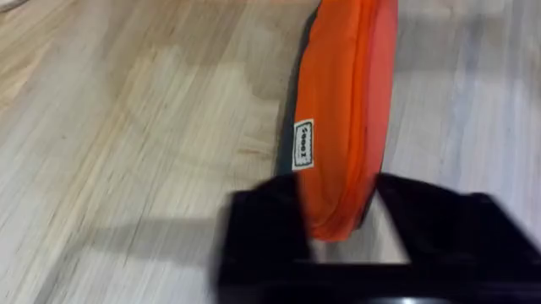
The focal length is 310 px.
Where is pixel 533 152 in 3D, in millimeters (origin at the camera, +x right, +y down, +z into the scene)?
(269, -3, 312)

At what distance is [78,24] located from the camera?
0.897 ft

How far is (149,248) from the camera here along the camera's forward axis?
0.23m

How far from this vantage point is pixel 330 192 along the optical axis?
0.20m

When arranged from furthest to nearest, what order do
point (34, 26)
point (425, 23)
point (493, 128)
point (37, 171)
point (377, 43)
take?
point (425, 23)
point (493, 128)
point (34, 26)
point (37, 171)
point (377, 43)

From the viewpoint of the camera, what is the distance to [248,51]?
0.29 m

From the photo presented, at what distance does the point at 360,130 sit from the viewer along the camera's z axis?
201mm

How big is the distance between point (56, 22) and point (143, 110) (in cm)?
11.3

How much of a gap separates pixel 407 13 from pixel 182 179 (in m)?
0.30

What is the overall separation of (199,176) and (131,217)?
60 mm

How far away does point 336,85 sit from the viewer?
0.21 metres

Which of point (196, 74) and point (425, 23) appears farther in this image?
point (425, 23)

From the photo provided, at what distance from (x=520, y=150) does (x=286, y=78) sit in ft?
0.81

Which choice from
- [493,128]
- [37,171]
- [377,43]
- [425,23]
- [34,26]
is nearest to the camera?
[377,43]

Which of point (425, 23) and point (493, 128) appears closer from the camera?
point (493, 128)

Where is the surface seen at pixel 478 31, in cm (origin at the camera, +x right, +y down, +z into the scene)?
(23.5, -13.8, 34.5)

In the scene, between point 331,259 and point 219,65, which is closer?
point 331,259

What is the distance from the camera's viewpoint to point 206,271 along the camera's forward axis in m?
0.23

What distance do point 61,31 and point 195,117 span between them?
14.1cm

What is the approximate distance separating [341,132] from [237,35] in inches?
6.22

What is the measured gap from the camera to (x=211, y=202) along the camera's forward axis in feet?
0.82

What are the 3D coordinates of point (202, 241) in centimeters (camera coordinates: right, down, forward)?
(-5.1, 6.8, 24.0)

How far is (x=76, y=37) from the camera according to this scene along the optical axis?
270 millimetres
